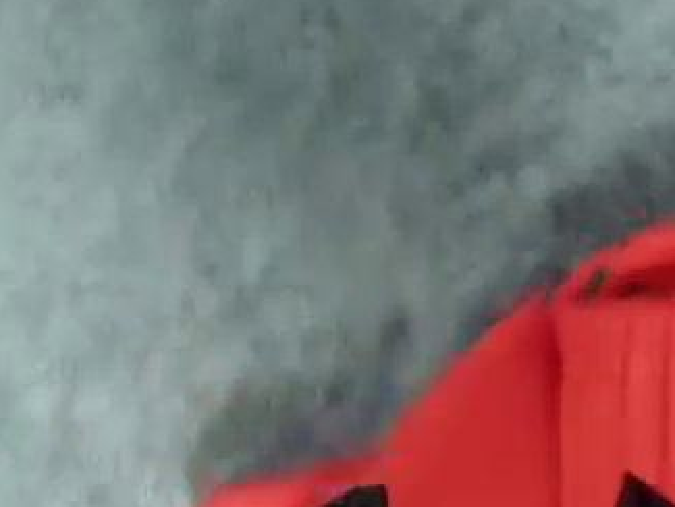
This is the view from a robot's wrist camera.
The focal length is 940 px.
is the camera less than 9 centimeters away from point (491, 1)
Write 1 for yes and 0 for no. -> 0
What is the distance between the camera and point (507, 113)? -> Somewhere near 17.3 centimeters.
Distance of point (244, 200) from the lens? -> Its depth is about 18.5 centimeters.
